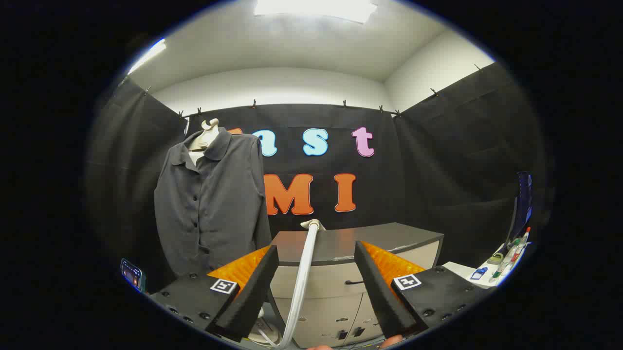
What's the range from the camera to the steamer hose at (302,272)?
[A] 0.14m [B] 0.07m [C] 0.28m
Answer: C
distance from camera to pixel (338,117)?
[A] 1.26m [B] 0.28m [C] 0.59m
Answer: A
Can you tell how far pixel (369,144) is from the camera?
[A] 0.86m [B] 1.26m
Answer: B
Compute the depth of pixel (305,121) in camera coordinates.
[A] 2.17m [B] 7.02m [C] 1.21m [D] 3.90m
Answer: C
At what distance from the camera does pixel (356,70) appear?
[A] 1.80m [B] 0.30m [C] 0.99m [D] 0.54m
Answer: A
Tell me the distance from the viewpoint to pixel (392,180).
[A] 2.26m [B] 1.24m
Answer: B
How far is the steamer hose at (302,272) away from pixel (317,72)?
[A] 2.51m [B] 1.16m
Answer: A
